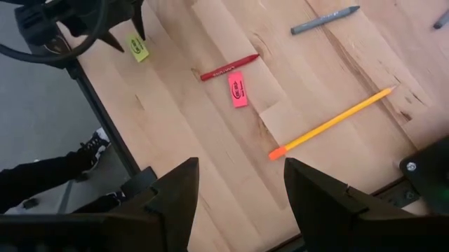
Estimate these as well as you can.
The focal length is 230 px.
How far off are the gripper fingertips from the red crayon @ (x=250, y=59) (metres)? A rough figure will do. 0.24 m
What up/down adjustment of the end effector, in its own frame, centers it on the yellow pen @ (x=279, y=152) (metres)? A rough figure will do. down by 0.08 m
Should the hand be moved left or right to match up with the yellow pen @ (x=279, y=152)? right
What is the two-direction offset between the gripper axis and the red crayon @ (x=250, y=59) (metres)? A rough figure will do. right by 0.03 m; up by 0.03 m
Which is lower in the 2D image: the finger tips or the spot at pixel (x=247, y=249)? the spot at pixel (x=247, y=249)
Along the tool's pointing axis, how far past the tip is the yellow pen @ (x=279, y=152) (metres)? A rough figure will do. 0.18 m
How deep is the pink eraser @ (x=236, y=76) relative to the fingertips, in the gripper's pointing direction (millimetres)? 226 mm
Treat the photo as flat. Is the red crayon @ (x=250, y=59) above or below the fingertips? above
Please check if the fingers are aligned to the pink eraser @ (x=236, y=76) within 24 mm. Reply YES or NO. YES
